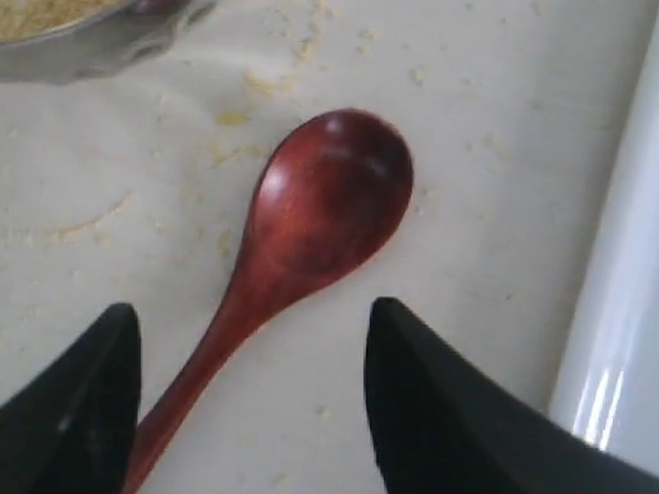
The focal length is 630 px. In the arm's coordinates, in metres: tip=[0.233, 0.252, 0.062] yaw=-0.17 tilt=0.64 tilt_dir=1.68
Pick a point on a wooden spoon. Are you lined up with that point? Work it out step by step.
Wooden spoon: at (334, 188)
Where the gripper would land, going straight down: (293, 345)
Error right in the image ≈ 0.014 m
Error up in the image ≈ 0.045 m
Image right, in the arm's axes = (cos(yaw), sin(yaw)) = (cos(-0.17), sin(-0.17)) = (0.986, -0.169)
Image up, in the arm's axes = (-sin(yaw), cos(yaw)) = (0.169, 0.986)
Move = error right × image right + error up × image up = 0.014 × (0.986, -0.169) + 0.045 × (0.169, 0.986) = (0.021, 0.042) m
New position = tip + move = (0.233, 0.252) + (0.021, 0.042) = (0.254, 0.294) m
Length of the move = √(0.021² + 0.042²) = 0.047 m
Lined up (within 0.02 m)? 0.047 ≥ 0.02, so no
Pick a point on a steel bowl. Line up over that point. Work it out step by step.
Steel bowl: at (97, 45)
Where the gripper would land, going straight down: (293, 345)
Error right in the image ≈ -0.042 m
Error up in the image ≈ 0.073 m
Image right, in the arm's axes = (cos(yaw), sin(yaw)) = (cos(-0.17), sin(-0.17)) = (0.986, -0.169)
Image up, in the arm's axes = (-sin(yaw), cos(yaw)) = (0.169, 0.986)
Move = error right × image right + error up × image up = -0.042 × (0.986, -0.169) + 0.073 × (0.169, 0.986) = (-0.029, 0.079) m
New position = tip + move = (0.233, 0.252) + (-0.029, 0.079) = (0.204, 0.331) m
Length of the move = √((-0.029)² + 0.079²) = 0.084 m
Lined up already (within 0.02 m)? 0.084 ≥ 0.02, so no
